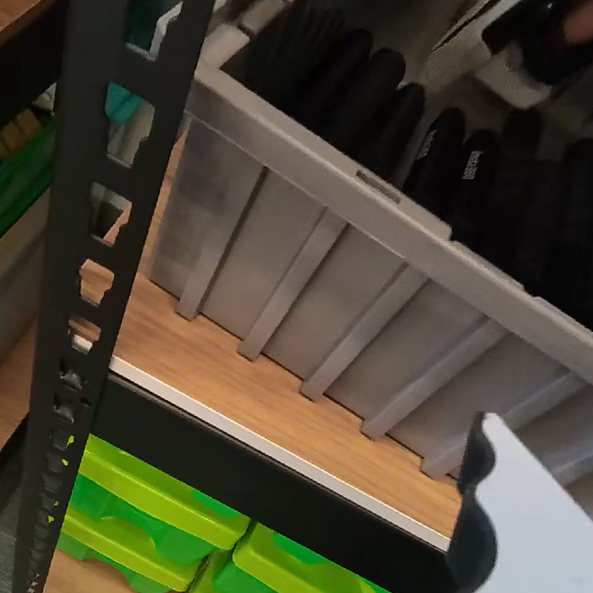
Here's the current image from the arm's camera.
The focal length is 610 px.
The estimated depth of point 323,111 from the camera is 372 mm.
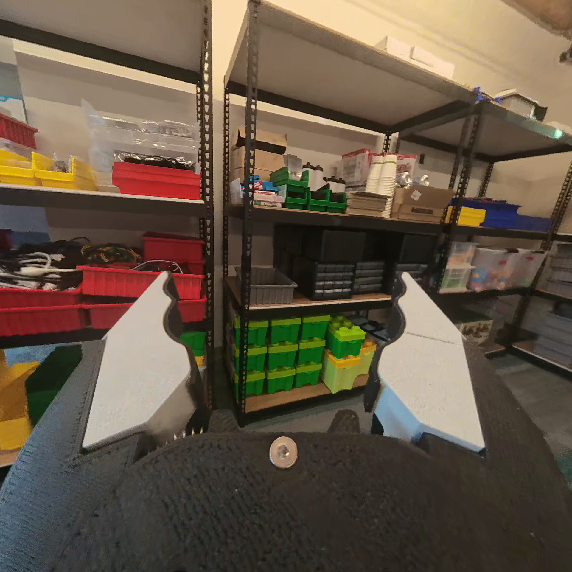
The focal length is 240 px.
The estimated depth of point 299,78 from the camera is 1212 mm.
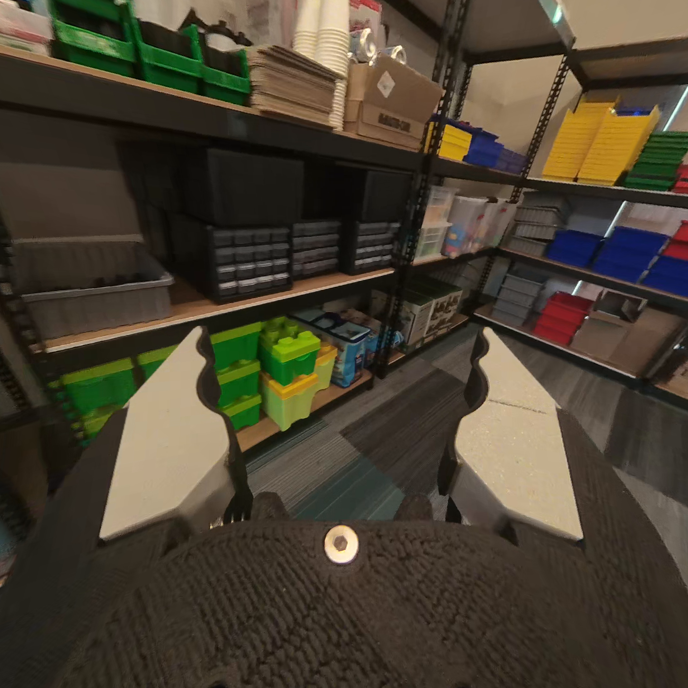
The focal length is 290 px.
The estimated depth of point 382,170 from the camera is 1025 mm.
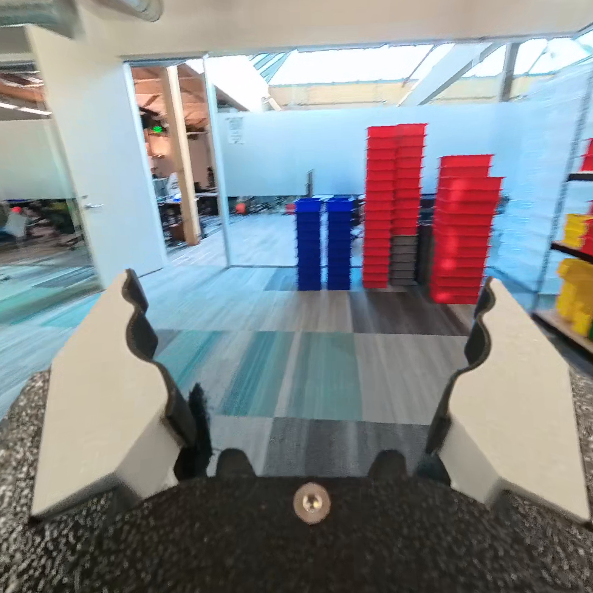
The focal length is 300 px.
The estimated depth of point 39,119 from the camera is 3909 mm.
